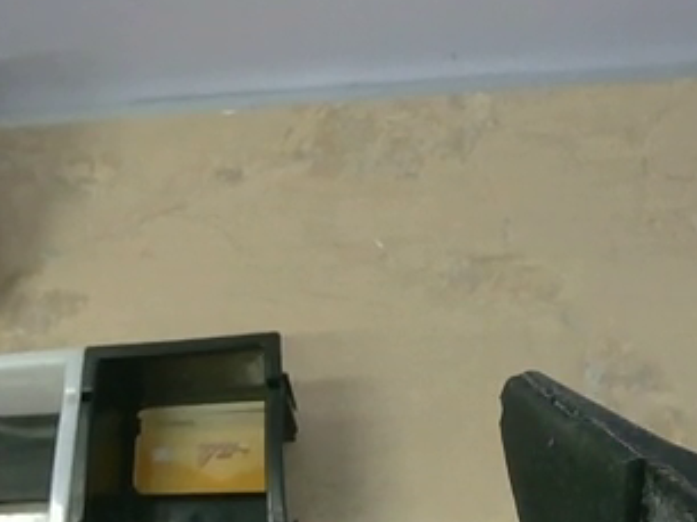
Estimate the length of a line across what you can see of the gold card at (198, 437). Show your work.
Actual size ≈ 5.7 cm
Edge pixels: (197, 406), (200, 492)
Size in the image = √((200 − 197)² + (492 − 406)²) = 86 px
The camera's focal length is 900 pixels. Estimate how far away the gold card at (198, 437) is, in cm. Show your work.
Distance = focal length × actual size / size in the image = 900 × 5.7 / 86 = 59.7 cm
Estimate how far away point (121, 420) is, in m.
0.563
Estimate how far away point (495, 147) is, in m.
0.675
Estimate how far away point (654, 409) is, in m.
0.548
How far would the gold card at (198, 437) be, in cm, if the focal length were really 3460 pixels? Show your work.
Distance = focal length × actual size / size in the image = 3460 × 5.7 / 86 = 229.3 cm
